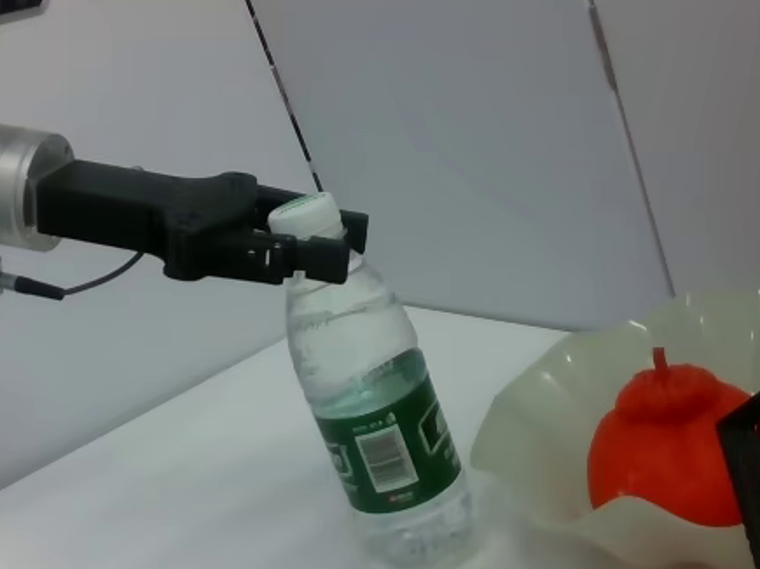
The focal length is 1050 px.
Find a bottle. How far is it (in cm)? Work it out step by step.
Pixel: (352, 334)
Endpoints: (332, 284), (430, 566)
Apparent span = √((430 - 332)² + (566 - 284)²) = 299 px
Real span ≈ 14.6 cm
Depth = focal length × real span / apparent span = 1050 × 14.6 / 299 = 51.3 cm
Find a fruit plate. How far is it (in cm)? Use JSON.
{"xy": [748, 334], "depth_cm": 55.6}
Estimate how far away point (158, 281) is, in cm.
92.8
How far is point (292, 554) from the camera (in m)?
0.593
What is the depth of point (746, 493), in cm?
33.5
